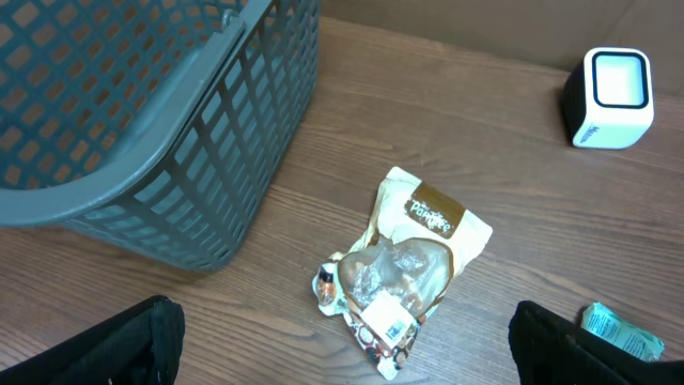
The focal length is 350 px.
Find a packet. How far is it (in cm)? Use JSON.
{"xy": [378, 283], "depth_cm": 38.6}
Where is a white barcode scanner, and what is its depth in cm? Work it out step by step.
Pixel: (606, 92)
Edge pixels: (608, 48), (608, 148)
Span in the image = 148 - 48 = 100 px
Actual span ~ 13.9 cm
Depth = focal length * actual span / span in the image = 350 * 13.9 / 100 = 48.6 cm
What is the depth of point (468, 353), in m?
0.39
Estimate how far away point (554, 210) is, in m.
0.47
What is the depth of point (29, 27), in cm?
36.0
